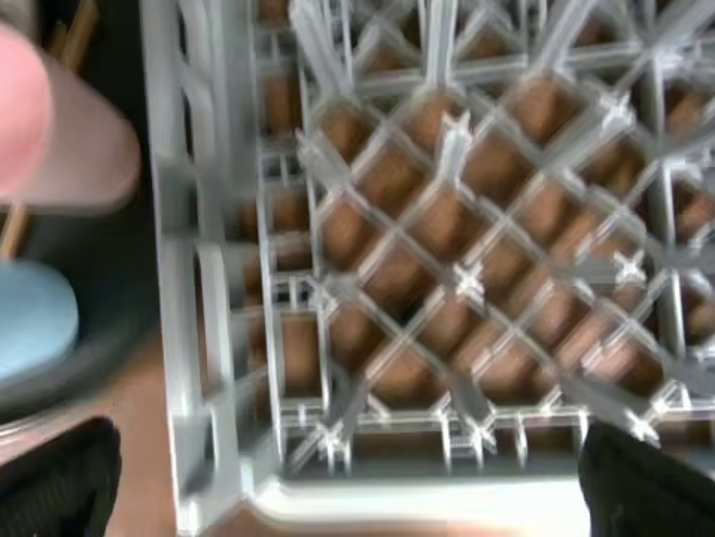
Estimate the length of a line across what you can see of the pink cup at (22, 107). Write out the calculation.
True size ≈ 6.5 cm
Opposite edges: (15, 202), (27, 42)
Size in the image = sqrt((27 - 15)^2 + (202 - 42)^2) = 160 px
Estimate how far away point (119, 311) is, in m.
0.285
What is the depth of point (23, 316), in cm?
23.8
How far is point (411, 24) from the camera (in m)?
0.249
